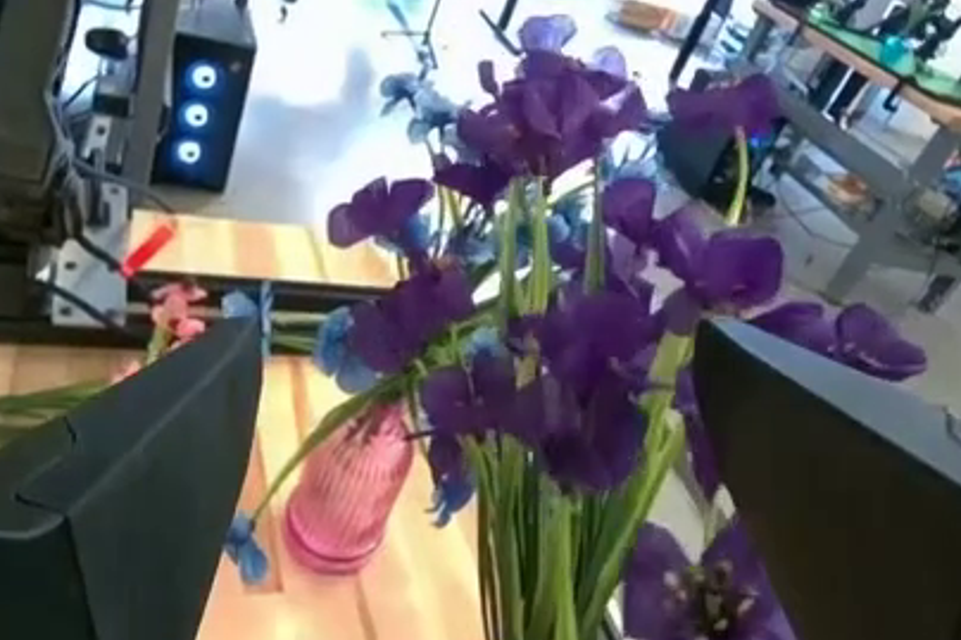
<question>how far the pink vase from gripper fingers
(Unit: inches)</question>
<answer>14.2</answer>
